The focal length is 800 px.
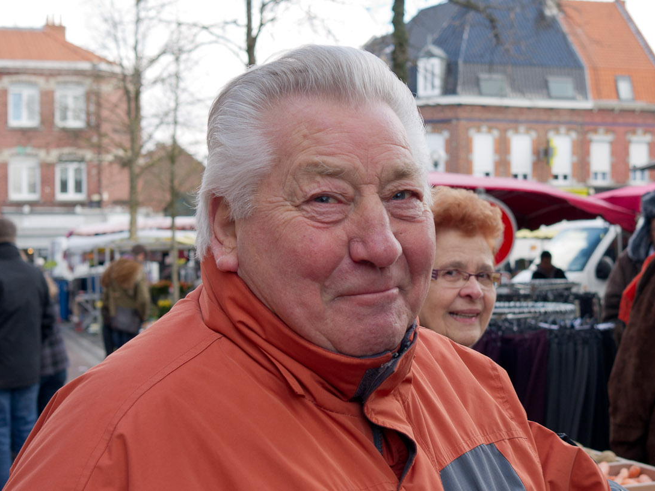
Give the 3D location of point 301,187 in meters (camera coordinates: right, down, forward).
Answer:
(-0.04, -0.09, 1.23)

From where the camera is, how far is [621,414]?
359 centimetres

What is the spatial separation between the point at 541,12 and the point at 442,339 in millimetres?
8348

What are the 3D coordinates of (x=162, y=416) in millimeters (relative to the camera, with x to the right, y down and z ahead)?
(-220, 231, 1105)

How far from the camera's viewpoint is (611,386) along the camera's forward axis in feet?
12.0

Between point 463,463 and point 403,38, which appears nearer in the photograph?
point 463,463

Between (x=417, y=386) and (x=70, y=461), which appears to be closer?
(x=70, y=461)

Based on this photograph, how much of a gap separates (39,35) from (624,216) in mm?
34252

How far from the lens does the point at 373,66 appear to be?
51.3 inches

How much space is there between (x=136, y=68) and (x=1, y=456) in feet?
42.5

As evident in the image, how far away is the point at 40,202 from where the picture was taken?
36.3 metres

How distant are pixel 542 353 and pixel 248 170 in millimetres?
3569

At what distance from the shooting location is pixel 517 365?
4.57 meters

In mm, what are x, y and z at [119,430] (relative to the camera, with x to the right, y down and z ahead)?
(-272, 244, 1086)

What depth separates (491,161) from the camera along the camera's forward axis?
113 feet

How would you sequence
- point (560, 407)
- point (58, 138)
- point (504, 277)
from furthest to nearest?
point (58, 138) → point (504, 277) → point (560, 407)

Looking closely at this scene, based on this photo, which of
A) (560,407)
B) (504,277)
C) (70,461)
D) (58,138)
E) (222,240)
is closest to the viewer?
(70,461)

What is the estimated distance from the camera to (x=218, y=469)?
1.09m

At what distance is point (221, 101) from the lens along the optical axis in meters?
1.34

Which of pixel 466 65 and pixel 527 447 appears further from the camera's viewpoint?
pixel 466 65

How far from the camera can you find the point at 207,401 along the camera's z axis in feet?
3.70

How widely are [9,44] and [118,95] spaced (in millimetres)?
5148

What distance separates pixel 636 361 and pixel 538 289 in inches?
125
